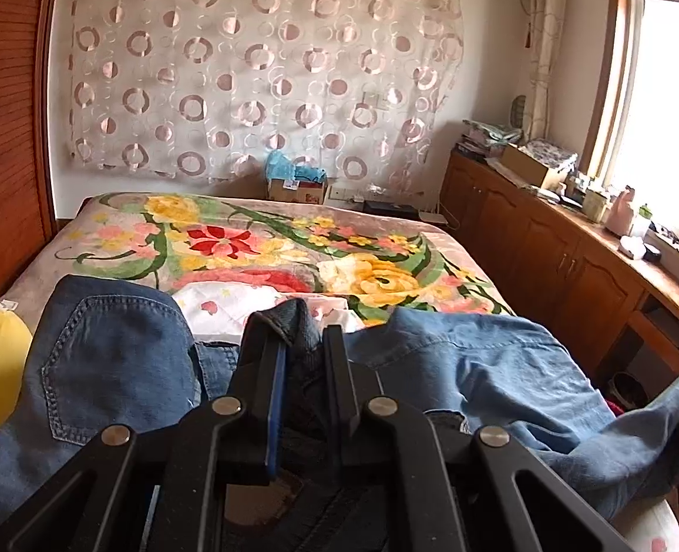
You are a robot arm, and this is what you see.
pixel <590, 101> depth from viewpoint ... 4.7 ft
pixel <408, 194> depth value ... 7.0 ft
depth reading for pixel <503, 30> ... 5.5 ft
